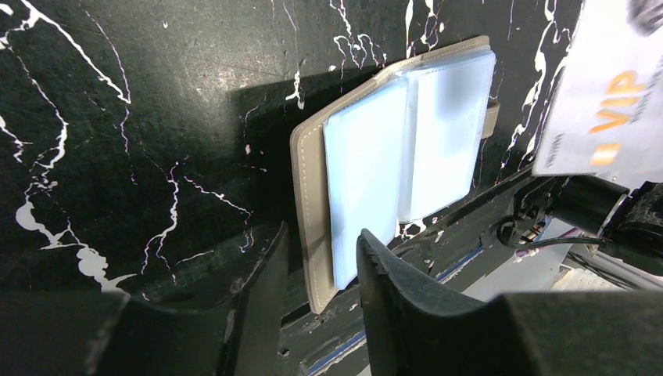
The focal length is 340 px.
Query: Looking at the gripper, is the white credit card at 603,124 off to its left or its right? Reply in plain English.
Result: From the hand's current position, the white credit card at 603,124 is to the right.
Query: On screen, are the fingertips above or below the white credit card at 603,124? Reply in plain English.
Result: The fingertips appear below the white credit card at 603,124 in the picture.
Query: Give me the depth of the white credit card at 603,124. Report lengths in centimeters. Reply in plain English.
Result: Relative to the camera, the white credit card at 603,124 sits at a depth of 14.1 cm.
